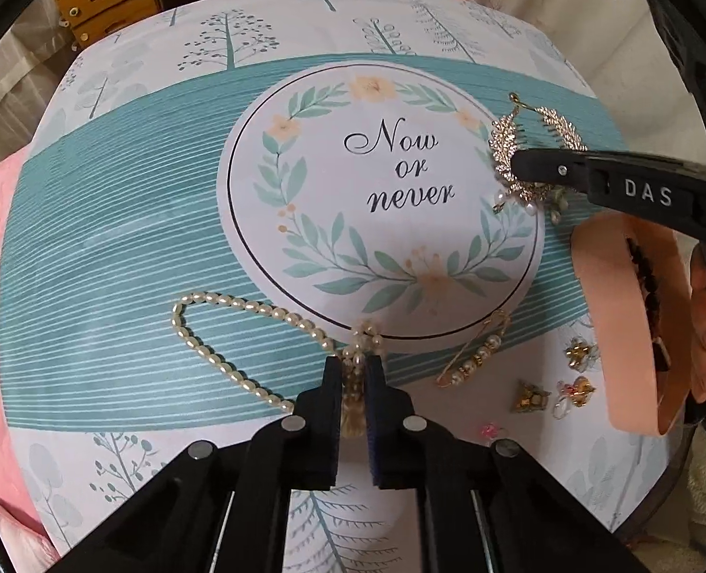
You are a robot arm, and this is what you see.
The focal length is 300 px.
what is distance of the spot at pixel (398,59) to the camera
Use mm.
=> Roughly 183 mm.
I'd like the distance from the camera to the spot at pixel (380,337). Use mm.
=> Roughly 136 mm.
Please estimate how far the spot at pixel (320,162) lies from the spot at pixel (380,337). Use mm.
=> Roughly 97 mm.
